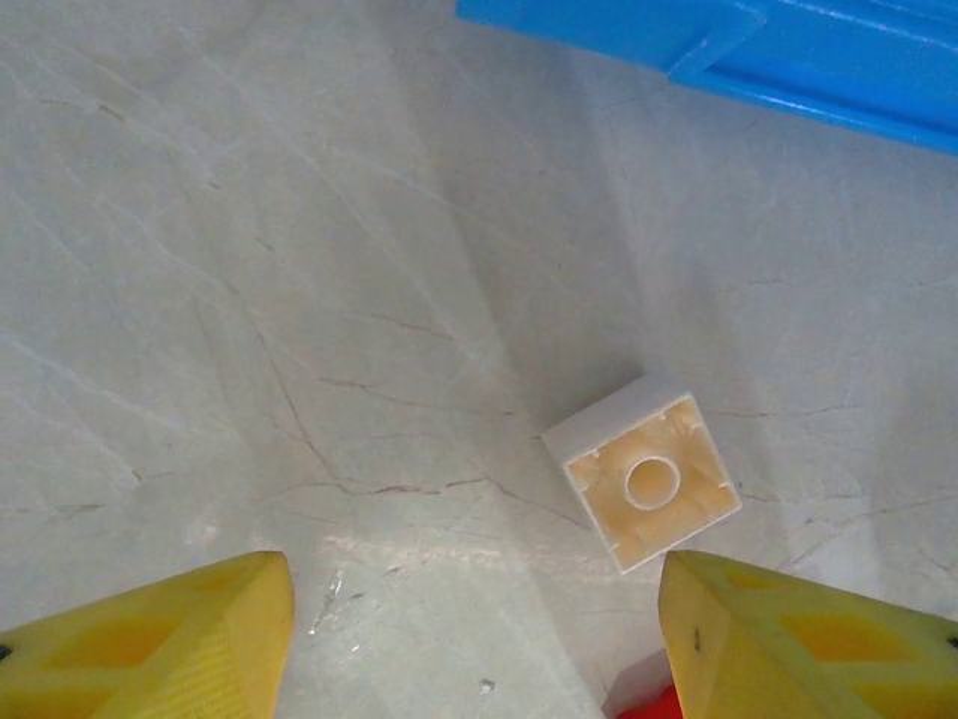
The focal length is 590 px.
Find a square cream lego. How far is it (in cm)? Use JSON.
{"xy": [641, 472], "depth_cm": 13.0}
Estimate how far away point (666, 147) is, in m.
0.135
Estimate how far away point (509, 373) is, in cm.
14.2
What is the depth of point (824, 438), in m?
0.156
